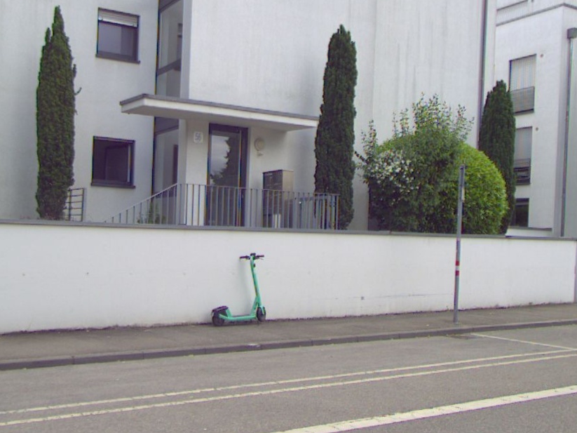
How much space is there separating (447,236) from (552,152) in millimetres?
15168

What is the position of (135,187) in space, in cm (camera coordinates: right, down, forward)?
(-366, -69, 1620)

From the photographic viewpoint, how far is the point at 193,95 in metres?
15.0

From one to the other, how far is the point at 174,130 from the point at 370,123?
7.24 meters

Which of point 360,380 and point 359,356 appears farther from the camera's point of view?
point 359,356

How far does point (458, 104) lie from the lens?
22.5 m

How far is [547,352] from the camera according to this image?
1060 centimetres

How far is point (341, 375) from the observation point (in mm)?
8277

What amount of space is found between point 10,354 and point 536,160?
2559 cm

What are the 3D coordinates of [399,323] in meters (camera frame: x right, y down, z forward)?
(1.95, 1.85, 12.80)

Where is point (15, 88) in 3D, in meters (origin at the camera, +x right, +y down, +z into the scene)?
(-5.97, -2.71, 14.53)

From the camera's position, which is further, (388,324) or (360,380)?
(388,324)

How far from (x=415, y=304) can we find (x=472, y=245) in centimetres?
232

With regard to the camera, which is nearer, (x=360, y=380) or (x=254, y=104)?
(x=360, y=380)

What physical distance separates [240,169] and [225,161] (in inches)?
120

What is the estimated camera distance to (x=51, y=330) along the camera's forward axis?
976cm

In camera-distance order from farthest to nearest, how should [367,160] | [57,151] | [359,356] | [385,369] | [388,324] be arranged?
[367,160] > [57,151] > [388,324] > [359,356] > [385,369]

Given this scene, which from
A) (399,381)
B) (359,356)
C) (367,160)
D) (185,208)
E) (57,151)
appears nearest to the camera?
(399,381)

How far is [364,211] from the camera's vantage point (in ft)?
66.2

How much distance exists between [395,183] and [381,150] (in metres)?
0.85

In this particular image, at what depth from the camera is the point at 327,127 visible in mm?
15703

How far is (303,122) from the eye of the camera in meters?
15.3

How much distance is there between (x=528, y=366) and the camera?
9.19 m
